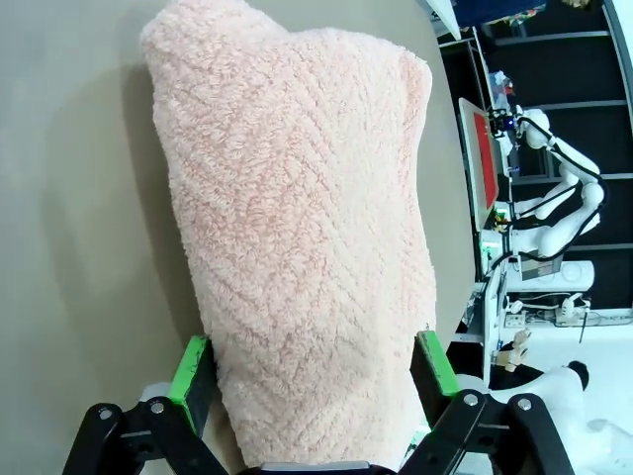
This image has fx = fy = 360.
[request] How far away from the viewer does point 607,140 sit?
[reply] Around 270.1 cm.
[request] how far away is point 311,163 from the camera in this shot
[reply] It's about 12.1 cm away.
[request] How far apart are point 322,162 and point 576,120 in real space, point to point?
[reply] approx 413.0 cm
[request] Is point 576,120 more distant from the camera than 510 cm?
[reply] No
